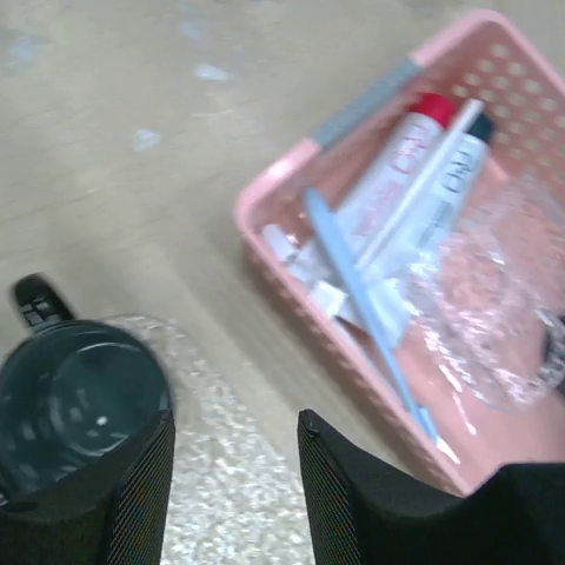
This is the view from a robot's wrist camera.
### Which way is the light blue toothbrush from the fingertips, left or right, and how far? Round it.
Right 3 in

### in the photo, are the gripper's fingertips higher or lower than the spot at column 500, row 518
Higher

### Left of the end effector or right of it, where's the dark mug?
Left

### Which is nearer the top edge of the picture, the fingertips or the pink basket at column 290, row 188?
The pink basket at column 290, row 188

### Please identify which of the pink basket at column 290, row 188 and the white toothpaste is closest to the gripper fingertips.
The pink basket

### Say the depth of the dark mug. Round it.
10 in

